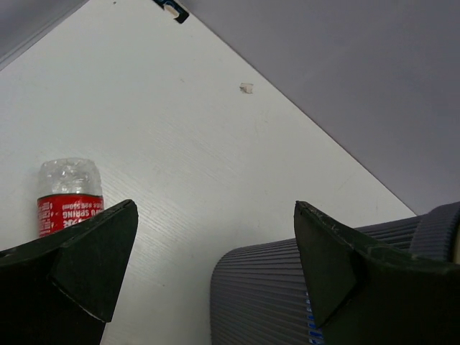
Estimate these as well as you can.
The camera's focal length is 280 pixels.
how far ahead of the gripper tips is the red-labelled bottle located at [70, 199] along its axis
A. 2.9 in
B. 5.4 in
A
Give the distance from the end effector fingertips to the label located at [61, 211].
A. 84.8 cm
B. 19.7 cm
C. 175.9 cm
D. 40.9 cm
B
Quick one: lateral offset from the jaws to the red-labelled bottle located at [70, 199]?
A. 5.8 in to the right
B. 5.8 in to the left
B
